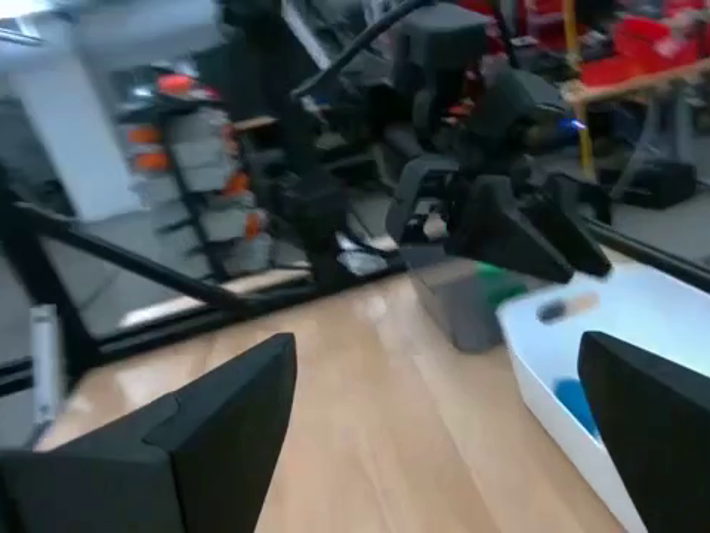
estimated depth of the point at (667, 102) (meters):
2.74
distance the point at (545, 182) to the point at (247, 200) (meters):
2.63
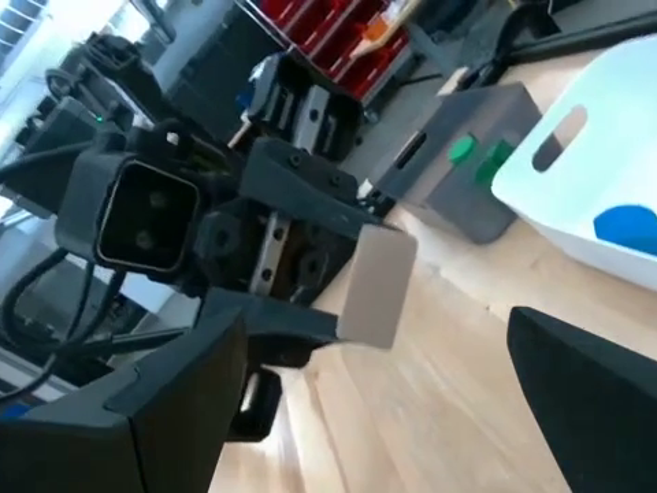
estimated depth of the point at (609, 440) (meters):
0.07
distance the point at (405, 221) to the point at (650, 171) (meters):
0.30
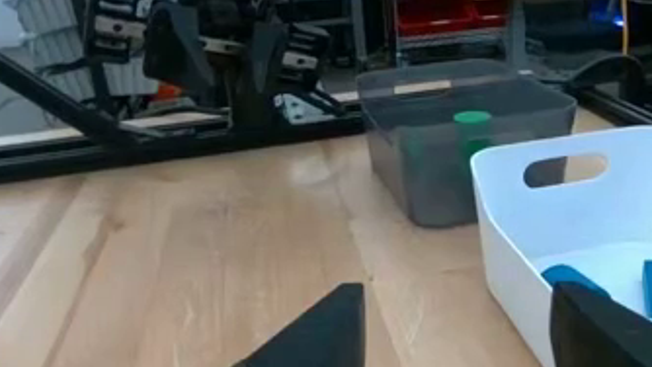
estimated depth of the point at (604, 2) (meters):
3.13
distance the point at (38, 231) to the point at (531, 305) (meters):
0.41
